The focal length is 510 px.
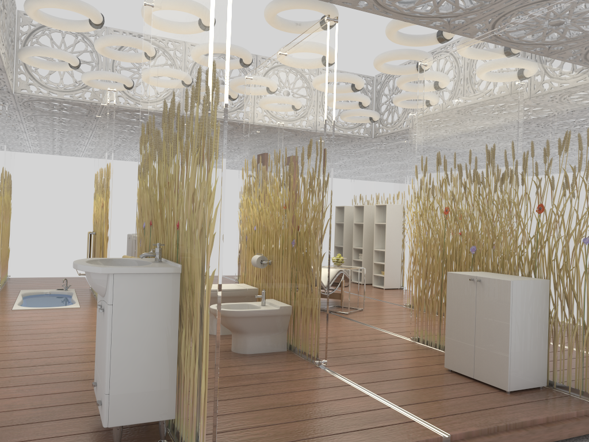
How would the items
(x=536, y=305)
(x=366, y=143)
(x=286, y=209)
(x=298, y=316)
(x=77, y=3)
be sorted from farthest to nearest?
(x=366, y=143)
(x=77, y=3)
(x=286, y=209)
(x=298, y=316)
(x=536, y=305)

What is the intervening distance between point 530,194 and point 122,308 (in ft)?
9.30

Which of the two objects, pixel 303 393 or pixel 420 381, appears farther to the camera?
pixel 420 381

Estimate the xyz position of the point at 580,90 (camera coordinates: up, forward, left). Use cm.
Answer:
(84, 328, -184)

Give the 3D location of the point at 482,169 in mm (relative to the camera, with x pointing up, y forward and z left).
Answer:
(405, 4014, -1478)

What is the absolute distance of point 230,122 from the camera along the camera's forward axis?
8801 mm

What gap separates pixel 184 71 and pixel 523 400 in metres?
2.75

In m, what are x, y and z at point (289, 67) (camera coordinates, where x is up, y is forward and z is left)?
(1.32, 4.39, 0.05)

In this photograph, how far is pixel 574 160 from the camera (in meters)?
3.30

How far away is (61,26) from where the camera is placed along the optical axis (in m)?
5.28

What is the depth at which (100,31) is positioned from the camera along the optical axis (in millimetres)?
7838

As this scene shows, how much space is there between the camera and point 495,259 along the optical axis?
12.7 feet

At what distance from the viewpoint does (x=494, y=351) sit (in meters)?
3.38

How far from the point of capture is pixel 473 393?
327 cm

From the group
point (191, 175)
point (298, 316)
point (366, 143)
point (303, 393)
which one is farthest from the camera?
point (366, 143)

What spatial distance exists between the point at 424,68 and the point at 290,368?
2.93 m

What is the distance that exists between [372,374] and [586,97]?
2311 millimetres

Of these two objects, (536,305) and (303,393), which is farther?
(536,305)

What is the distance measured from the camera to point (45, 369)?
137 inches

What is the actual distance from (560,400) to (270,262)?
245cm

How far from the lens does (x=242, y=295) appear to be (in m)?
4.77

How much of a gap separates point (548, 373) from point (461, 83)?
7.72 ft

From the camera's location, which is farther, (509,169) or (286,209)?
(286,209)
